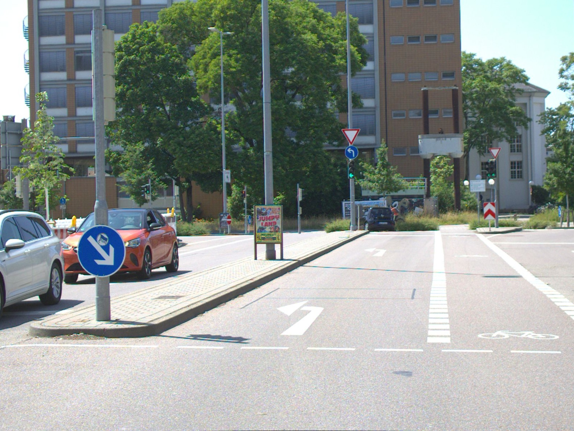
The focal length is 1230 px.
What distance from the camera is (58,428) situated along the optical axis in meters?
8.28

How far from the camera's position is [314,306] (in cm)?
1767

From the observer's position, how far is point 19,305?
1632 cm

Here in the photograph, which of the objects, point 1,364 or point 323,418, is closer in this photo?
point 323,418

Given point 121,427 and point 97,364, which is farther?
point 97,364

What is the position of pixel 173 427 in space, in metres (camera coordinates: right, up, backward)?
(-0.78, -1.45, -8.47)

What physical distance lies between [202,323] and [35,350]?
3.00m

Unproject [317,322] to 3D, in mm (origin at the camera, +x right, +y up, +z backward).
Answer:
(379, -1337, -15448)

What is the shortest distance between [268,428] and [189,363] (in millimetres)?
3356

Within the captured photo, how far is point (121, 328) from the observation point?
13.8 meters

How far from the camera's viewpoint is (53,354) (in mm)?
12368

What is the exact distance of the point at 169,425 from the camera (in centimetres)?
861

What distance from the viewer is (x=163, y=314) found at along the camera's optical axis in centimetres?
1511

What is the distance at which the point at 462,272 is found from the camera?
2599 cm

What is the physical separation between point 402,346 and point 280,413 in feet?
13.9

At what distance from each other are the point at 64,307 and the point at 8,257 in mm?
2183

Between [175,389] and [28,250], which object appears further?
[28,250]

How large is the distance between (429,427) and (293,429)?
3.15 ft

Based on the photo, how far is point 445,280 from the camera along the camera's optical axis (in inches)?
922

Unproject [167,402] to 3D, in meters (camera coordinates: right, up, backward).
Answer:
(-0.92, -1.43, -9.48)

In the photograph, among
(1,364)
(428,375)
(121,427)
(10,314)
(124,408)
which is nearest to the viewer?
(121,427)

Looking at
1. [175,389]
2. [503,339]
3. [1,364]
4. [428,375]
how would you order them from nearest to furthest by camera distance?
1. [175,389]
2. [428,375]
3. [1,364]
4. [503,339]

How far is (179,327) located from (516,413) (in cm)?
629
